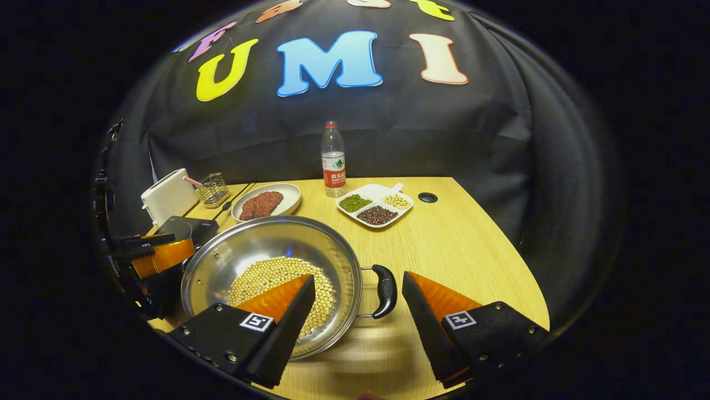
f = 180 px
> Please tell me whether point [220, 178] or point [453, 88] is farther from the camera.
Point [220, 178]
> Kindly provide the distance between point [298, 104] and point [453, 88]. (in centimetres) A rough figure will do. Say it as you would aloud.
Fifty-one centimetres
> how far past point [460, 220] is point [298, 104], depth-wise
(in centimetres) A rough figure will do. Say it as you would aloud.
Eleven centimetres
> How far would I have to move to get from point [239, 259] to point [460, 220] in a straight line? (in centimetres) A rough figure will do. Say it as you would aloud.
Forty-six centimetres
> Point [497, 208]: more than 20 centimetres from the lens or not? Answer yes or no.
Yes
